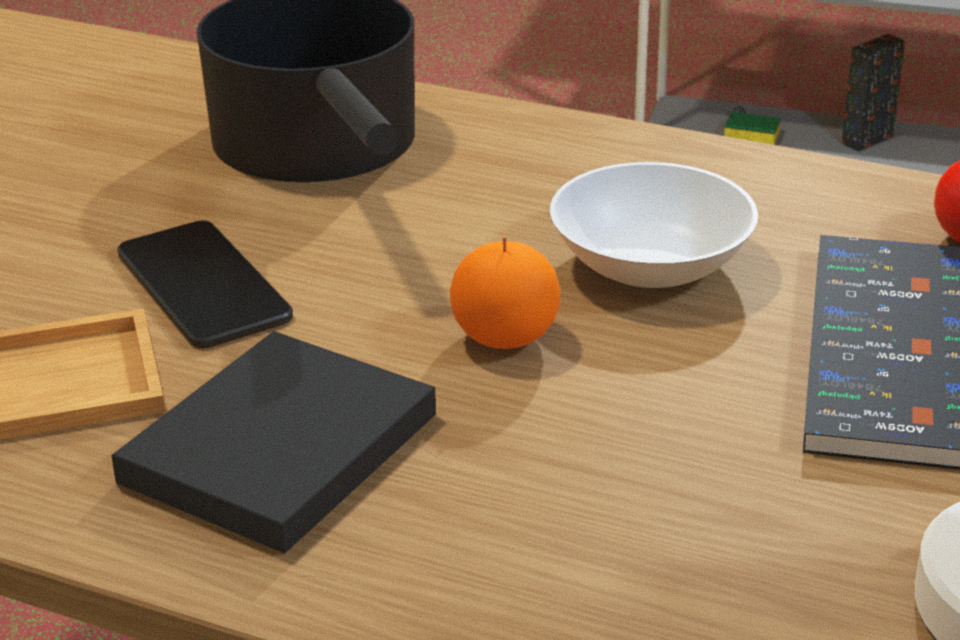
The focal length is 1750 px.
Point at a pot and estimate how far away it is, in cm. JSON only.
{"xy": [297, 103], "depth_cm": 130.8}
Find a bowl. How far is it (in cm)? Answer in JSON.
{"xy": [653, 222], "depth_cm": 126.9}
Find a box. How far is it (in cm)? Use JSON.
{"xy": [275, 439], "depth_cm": 102.8}
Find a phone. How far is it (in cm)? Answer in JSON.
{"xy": [204, 284], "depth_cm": 120.5}
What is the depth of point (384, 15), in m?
1.421
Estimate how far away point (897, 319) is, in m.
1.143
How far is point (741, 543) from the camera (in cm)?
97.8
